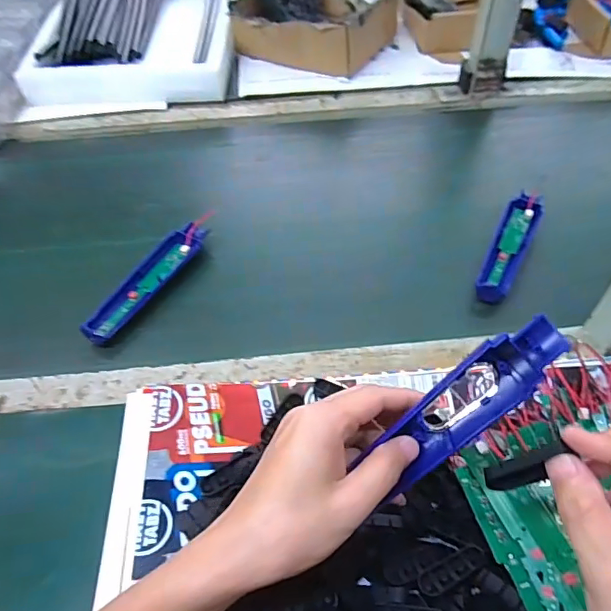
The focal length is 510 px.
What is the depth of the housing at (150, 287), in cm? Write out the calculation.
Endpoints: (86, 338), (208, 216)
Actual size ≈ 18.2 cm
Apparent size = √((208 - 86)² + (338 - 216)²) = 173 px
Distance = focal length · actual size / apparent size = 510 · 18.2 / 173 = 53.7 cm
